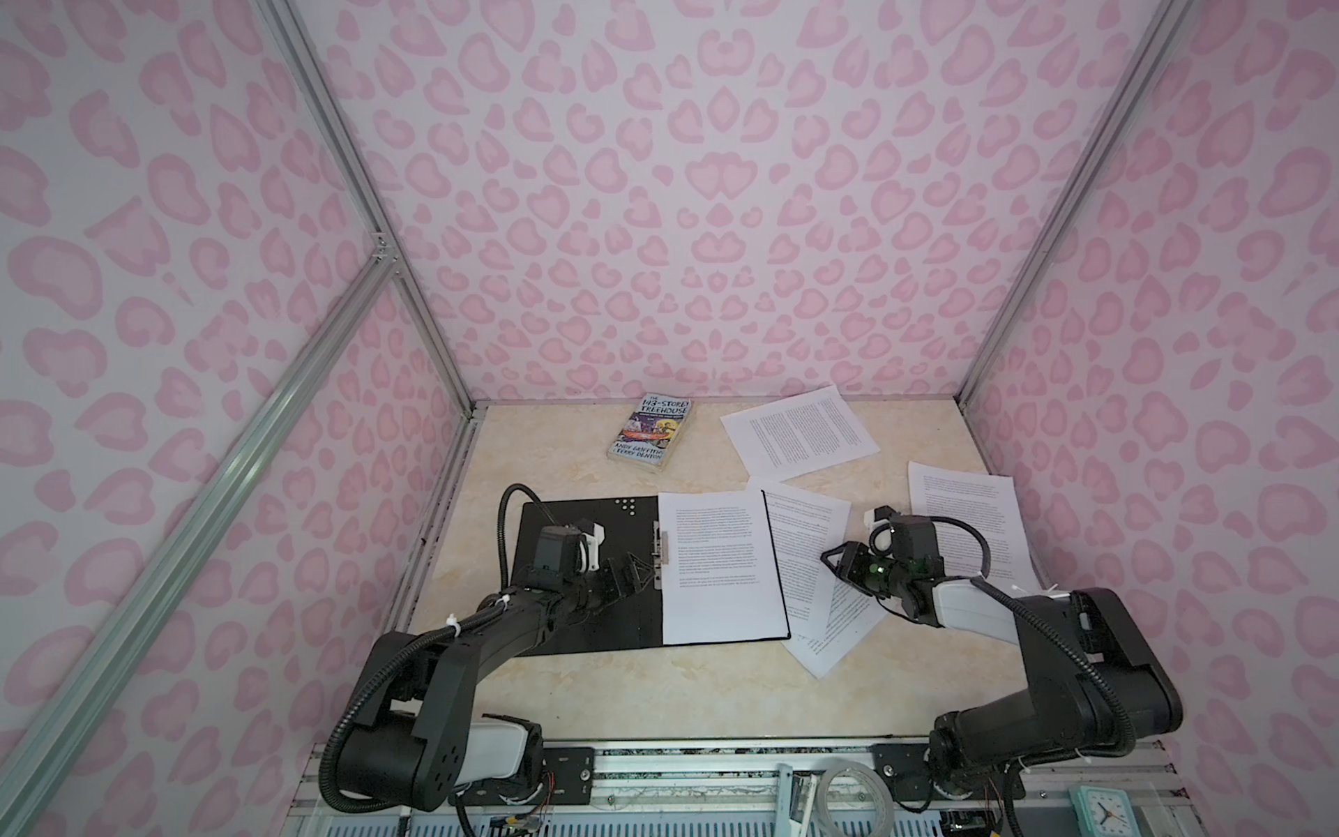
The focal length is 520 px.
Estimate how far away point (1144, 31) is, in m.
0.737
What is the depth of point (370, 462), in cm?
93.3
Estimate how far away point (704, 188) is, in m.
0.909
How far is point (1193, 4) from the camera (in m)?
0.687
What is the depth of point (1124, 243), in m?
0.821
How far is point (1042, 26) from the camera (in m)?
0.738
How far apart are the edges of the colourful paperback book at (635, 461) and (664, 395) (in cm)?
18.6
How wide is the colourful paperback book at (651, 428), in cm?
14.0
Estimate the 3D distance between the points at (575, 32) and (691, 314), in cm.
50.3
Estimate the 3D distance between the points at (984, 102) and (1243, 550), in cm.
72.1
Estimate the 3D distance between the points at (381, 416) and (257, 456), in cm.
32.0
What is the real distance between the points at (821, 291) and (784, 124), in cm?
32.5
